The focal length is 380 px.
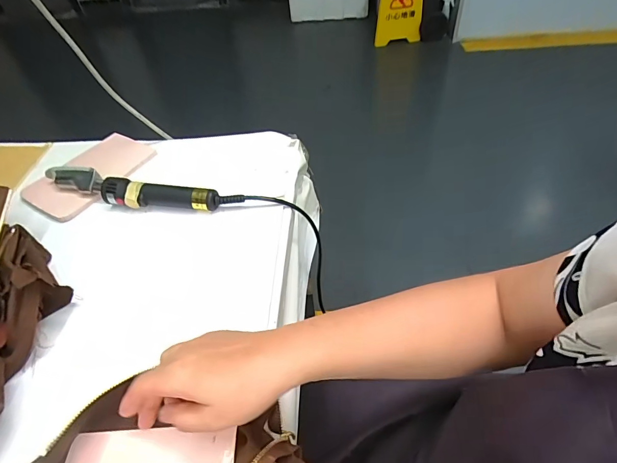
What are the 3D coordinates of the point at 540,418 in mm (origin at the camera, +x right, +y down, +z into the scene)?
(138, 112, 225)

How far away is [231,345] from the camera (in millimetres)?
303

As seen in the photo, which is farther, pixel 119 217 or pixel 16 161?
pixel 16 161

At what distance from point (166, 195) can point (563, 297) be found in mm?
458

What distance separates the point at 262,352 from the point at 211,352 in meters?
0.040

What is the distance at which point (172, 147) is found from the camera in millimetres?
620

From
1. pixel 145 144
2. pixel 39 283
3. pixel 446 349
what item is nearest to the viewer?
pixel 446 349

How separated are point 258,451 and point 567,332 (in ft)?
0.822

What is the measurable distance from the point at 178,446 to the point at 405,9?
2.795 metres

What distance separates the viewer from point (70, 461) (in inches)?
13.04

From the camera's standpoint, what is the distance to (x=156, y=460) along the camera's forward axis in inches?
12.74

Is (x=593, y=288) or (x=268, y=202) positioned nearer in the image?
(x=593, y=288)

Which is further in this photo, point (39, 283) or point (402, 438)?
point (402, 438)

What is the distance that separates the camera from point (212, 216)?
51.7 centimetres

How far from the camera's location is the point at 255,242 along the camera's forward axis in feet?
1.777

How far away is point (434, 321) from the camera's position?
0.324m

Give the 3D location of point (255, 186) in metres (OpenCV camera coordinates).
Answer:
(-0.084, -0.071, 0.600)

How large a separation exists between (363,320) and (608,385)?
0.539 feet

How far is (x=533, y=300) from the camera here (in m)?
0.303

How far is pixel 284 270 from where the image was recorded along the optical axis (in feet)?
1.859

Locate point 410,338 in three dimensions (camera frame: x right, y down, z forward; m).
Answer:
(0.086, 0.090, 0.319)

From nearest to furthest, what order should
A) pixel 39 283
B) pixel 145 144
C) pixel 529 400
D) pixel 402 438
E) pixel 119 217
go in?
pixel 529 400, pixel 39 283, pixel 402 438, pixel 119 217, pixel 145 144

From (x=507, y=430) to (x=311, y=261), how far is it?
0.428 m
